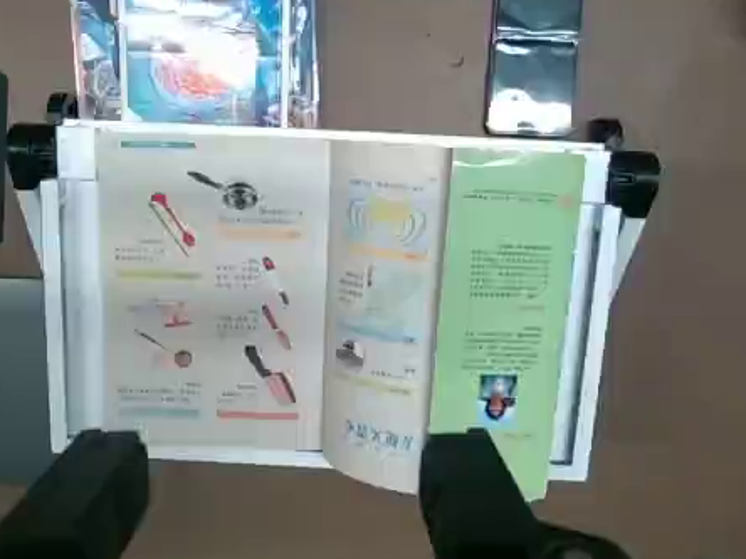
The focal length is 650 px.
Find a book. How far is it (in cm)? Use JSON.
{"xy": [340, 297], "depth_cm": 46.2}
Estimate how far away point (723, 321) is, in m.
0.60
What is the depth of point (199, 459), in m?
0.50
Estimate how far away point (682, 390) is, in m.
0.62
